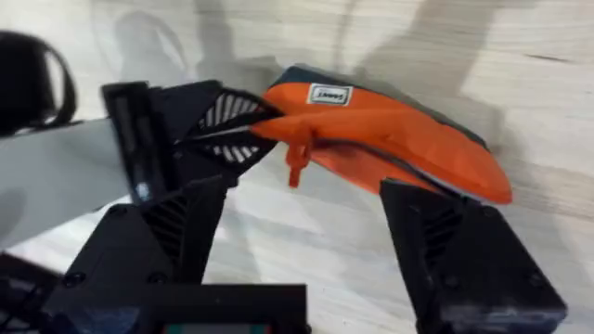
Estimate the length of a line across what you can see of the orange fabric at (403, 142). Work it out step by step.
True size ≈ 18.9 cm
Edge pixels: (251, 130), (486, 150)
Apparent size = sqrt((486 - 251)^2 + (150 - 130)^2) = 236 px
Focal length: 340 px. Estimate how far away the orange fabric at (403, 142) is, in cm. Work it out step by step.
Depth = focal length * true size / apparent size = 340 * 18.9 / 236 = 27.2 cm
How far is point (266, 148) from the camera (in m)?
0.288
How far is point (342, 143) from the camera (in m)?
0.269
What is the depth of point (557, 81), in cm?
28.0
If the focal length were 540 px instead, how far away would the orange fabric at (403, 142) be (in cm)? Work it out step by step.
Depth = focal length * true size / apparent size = 540 * 18.9 / 236 = 43.2 cm
